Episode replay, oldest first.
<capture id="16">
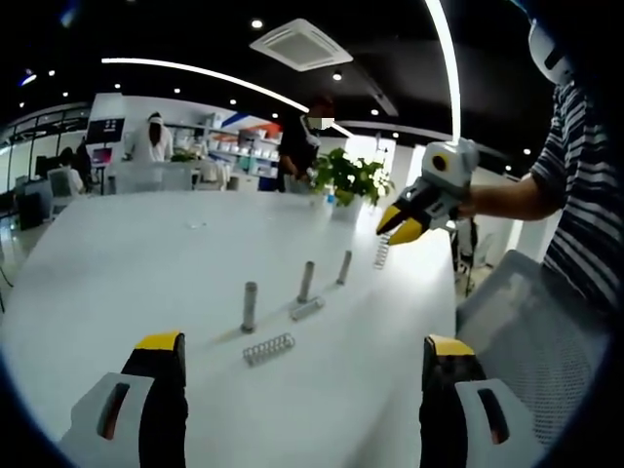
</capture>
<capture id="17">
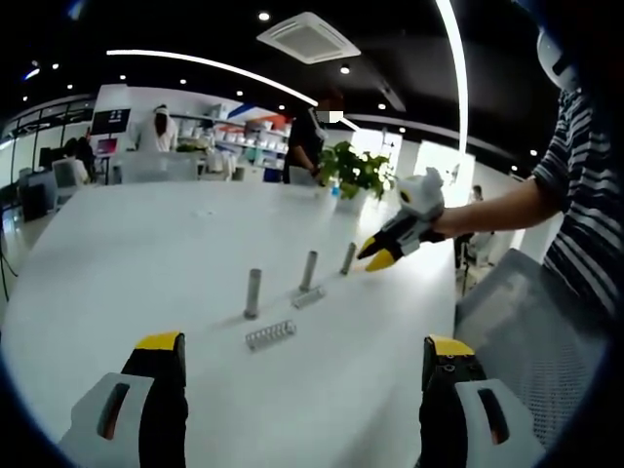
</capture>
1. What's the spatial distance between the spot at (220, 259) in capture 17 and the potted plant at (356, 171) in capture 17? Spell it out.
thirty inches
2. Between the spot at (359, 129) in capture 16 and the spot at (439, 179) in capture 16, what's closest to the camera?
the spot at (439, 179) in capture 16
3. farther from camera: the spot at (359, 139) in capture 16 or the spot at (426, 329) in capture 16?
the spot at (359, 139) in capture 16
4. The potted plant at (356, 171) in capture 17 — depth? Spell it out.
thirty-five inches
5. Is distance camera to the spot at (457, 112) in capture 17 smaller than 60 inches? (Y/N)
N
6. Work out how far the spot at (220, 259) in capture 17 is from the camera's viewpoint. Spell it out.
twelve inches
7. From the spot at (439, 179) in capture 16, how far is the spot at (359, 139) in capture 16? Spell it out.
two hundred twenty inches
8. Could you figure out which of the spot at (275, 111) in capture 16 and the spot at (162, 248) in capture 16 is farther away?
the spot at (275, 111) in capture 16
